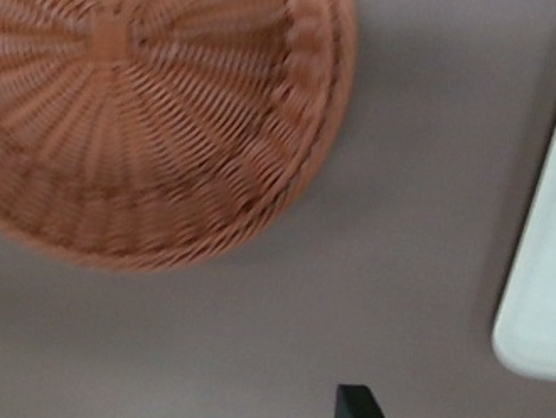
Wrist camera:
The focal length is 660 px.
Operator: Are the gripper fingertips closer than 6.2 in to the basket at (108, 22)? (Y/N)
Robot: N
